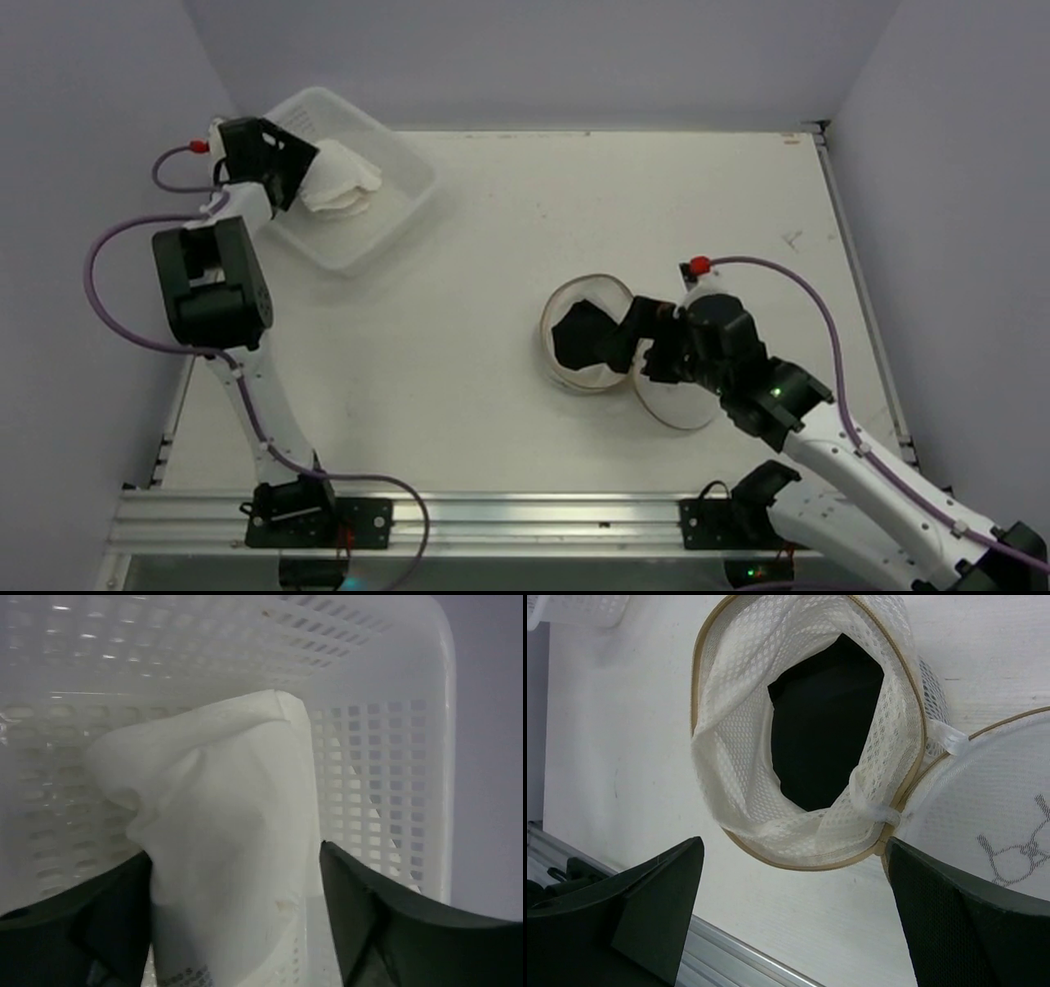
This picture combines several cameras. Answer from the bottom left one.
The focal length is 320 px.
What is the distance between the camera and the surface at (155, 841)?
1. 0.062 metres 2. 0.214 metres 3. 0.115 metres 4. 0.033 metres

3

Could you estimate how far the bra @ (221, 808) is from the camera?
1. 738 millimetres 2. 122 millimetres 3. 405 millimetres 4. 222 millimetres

2

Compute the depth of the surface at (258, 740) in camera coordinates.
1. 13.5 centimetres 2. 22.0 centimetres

1

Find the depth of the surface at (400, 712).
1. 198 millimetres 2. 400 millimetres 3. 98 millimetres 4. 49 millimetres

1

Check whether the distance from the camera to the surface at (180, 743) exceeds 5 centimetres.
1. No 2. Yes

2

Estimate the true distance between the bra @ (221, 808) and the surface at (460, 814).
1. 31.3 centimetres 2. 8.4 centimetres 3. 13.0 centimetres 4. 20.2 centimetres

1

